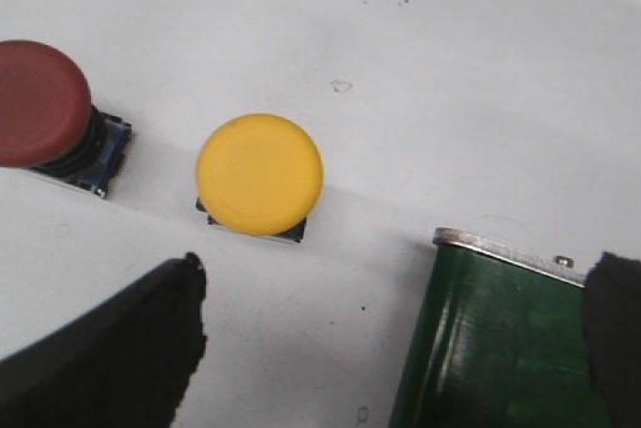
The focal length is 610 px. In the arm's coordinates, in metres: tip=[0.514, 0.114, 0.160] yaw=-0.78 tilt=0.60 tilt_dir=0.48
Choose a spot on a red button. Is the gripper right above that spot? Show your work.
Red button: at (45, 97)
Going straight down, the gripper lands at: (313, 311)
Offset right in the picture: about -0.089 m
Offset up in the picture: about 0.062 m
Picture right, in the arm's axes = (cos(yaw), sin(yaw)) = (cos(-0.78), sin(-0.78)) = (0.711, -0.703)
Picture up, in the arm's axes = (-sin(yaw), cos(yaw)) = (0.703, 0.711)
Move = offset right * picture right + offset up * picture up = -0.089 * (0.711, -0.703) + 0.062 * (0.703, 0.711) = (-0.020, 0.107) m
Goal = tip + move = (0.514, 0.114) + (-0.020, 0.107) = (0.494, 0.221) m
Distance to move = sqrt((-0.020)^2 + 0.107^2) = 0.109 m
Lined up (within 0.02 m)? 0.109 >= 0.02, so no
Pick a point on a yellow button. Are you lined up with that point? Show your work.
Yellow button: at (258, 166)
Going straight down, the gripper lands at: (313, 311)
Offset right in the picture: about -0.027 m
Offset up in the picture: about 0.046 m
Picture right, in the arm's axes = (cos(yaw), sin(yaw)) = (cos(-0.78), sin(-0.78)) = (0.711, -0.703)
Picture up, in the arm's axes = (-sin(yaw), cos(yaw)) = (0.703, 0.711)
Move = offset right * picture right + offset up * picture up = -0.027 * (0.711, -0.703) + 0.046 * (0.703, 0.711) = (0.013, 0.052) m
Goal = tip + move = (0.514, 0.114) + (0.013, 0.052) = (0.527, 0.166) m
Distance to move = sqrt(0.013^2 + 0.052^2) = 0.054 m
Lined up (within 0.02 m)? 0.054 >= 0.02, so no
